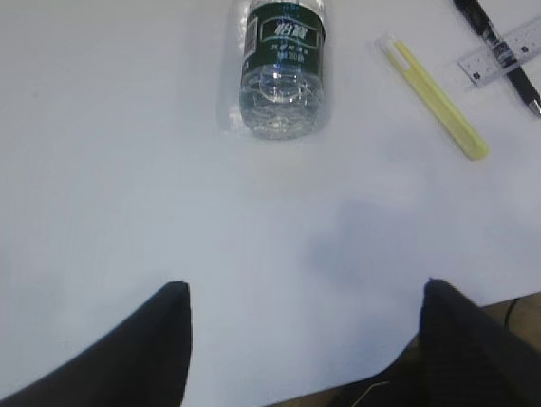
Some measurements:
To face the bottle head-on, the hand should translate 1.3 centimeters to the left and 3.6 centimeters up.
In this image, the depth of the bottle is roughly 31.8 centimeters.
